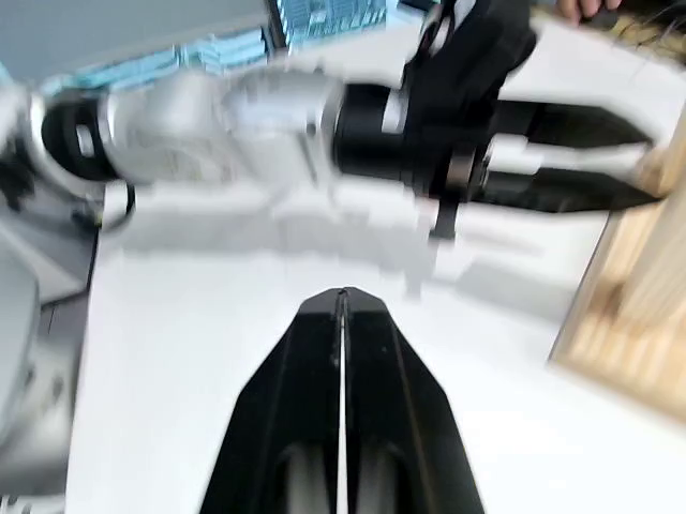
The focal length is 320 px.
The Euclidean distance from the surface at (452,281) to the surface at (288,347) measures 220 mm.
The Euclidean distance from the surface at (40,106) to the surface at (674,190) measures 353 mm.
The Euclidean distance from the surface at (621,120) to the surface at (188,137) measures 238 mm.
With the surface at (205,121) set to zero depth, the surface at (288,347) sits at -114 mm.
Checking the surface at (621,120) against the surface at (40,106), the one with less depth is the surface at (621,120).
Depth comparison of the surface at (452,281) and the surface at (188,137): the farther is the surface at (452,281).
